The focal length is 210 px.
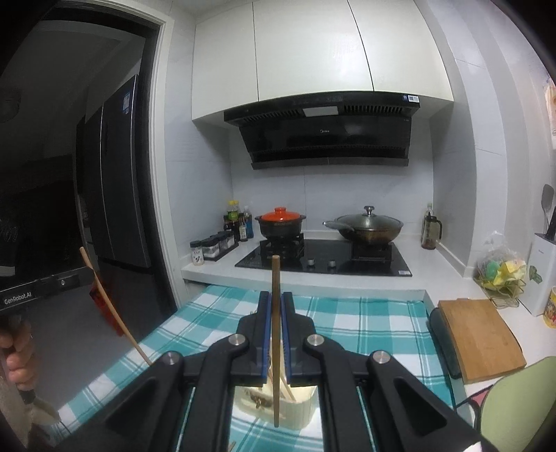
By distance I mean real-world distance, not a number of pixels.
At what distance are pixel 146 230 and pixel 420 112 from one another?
4.861ft

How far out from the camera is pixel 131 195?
857 mm

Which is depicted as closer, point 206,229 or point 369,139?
point 369,139

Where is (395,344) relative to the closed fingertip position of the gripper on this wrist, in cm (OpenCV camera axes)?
(32.6, 24.4, 32.8)

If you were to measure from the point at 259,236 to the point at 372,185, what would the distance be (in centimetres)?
76.6

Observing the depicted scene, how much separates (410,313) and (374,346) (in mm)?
209

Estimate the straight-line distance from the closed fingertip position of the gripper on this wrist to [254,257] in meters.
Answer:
0.886

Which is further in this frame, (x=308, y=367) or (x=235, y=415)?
(x=235, y=415)

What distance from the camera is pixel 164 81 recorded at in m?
0.672

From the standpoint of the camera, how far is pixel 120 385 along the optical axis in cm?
34.0

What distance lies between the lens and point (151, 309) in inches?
41.17

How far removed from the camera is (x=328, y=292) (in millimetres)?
714

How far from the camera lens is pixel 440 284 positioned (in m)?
0.596

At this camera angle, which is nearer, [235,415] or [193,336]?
[235,415]

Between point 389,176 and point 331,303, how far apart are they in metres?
0.797

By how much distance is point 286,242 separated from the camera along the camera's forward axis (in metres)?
1.031

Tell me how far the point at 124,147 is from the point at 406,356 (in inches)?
54.48

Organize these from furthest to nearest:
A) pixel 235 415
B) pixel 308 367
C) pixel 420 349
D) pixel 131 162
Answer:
pixel 131 162
pixel 420 349
pixel 235 415
pixel 308 367

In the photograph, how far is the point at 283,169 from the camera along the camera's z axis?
1.224m

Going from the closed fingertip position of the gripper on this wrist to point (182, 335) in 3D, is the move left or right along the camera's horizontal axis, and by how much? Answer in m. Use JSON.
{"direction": "left", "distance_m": 0.286}

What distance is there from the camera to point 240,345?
0.069m

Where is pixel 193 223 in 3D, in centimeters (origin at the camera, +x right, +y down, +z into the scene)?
(-40.5, -8.4, 100.8)

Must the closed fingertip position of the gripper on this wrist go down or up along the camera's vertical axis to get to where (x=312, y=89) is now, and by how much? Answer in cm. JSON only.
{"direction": "up", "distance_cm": 65.4}

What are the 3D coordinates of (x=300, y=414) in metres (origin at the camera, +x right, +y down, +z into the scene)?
(0.042, 0.282, 0.261)

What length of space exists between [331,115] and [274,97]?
0.284m

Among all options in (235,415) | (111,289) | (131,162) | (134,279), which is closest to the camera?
(235,415)

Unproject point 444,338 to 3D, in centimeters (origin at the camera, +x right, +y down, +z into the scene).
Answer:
(43.0, 24.6, 36.8)
